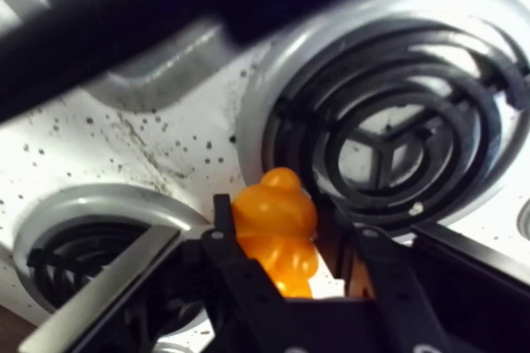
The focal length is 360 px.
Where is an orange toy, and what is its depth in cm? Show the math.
Pixel: (276, 229)
Opposite edges: (254, 185), (309, 281)
Apparent size = √((309 − 254)² + (281 − 185)²) = 111 px
Physical size ≈ 4.6 cm
Depth = focal length × physical size ÷ apparent size = 360 × 4.6 ÷ 111 = 14.9 cm
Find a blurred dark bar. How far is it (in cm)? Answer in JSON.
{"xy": [45, 56], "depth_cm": 15.7}
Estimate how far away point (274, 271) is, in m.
0.148
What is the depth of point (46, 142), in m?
0.182
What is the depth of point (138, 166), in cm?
18.9
